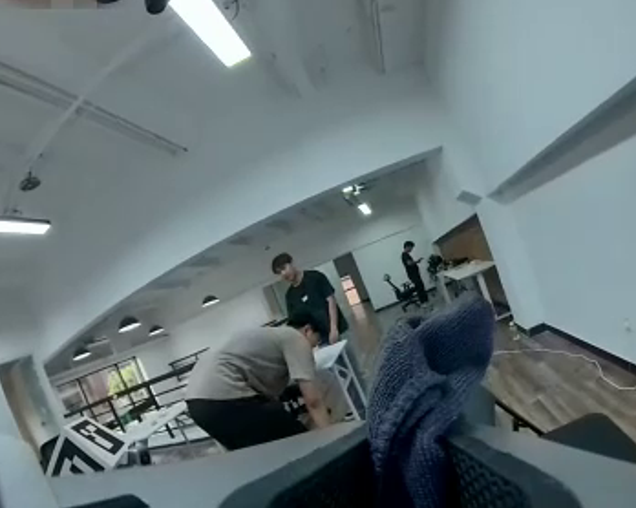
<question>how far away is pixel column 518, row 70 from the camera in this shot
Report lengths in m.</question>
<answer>1.11m.</answer>
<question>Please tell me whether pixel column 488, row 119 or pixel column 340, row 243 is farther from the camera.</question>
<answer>Pixel column 340, row 243.</answer>
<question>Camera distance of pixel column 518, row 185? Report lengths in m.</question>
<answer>1.84m.</answer>
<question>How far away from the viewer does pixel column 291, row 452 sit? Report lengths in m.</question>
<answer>0.08m.</answer>
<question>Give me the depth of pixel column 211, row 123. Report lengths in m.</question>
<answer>3.17m.</answer>
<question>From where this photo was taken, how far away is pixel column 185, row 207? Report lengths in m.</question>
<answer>3.45m.</answer>
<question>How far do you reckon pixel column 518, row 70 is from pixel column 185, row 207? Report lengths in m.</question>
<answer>3.56m.</answer>
